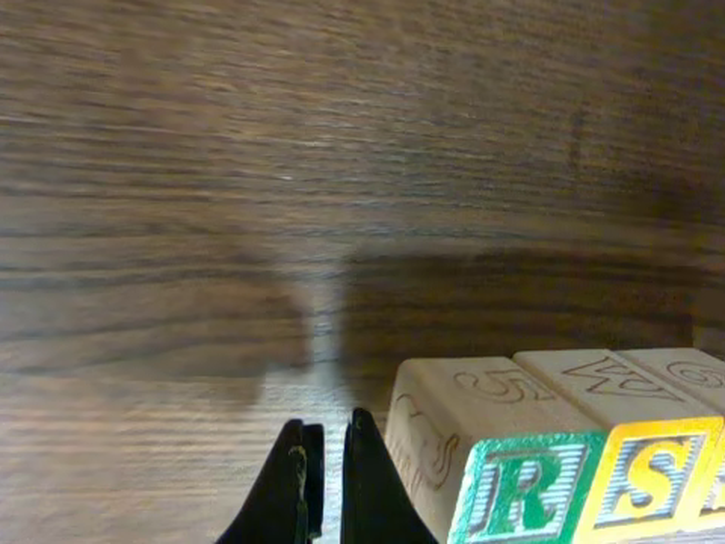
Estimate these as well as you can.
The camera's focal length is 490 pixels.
1. In terms of distance to the camera, which is greater: the point at (564, 325) or the point at (76, 307)?
The point at (564, 325) lies farther out.
2. If you measured from the camera, would the point at (500, 298) or the point at (271, 52) be closer?
Looks like the point at (271, 52).
3. I'd like the distance from the camera to the point at (11, 516).
Roughly 93 mm from the viewpoint.
4. How far does the point at (248, 174) lie from the point of view of this shot?
Approximately 90 mm.
5. Camera distance of the point at (428, 35)?
I'd estimate 94 mm.
